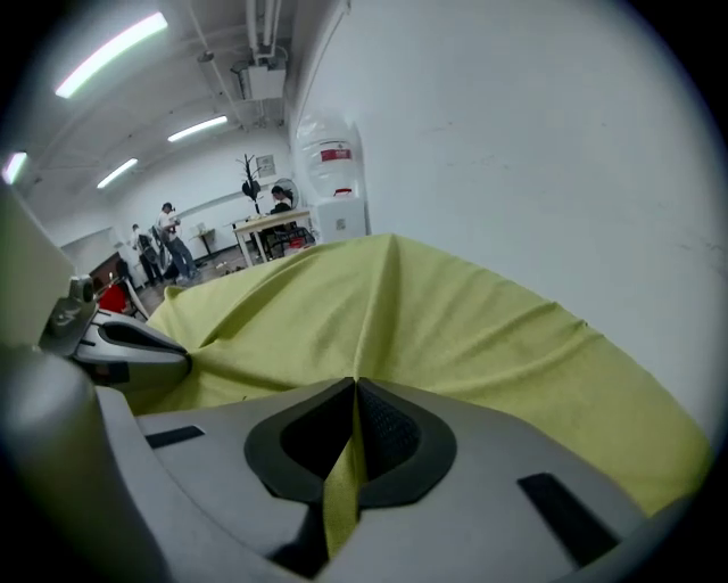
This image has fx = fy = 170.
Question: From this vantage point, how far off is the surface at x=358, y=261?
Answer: 29.3 cm.

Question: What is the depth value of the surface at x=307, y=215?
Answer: 163.7 cm.

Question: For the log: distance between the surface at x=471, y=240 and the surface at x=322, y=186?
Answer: 83.2 cm.

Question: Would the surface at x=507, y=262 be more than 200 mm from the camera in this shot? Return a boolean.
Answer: True

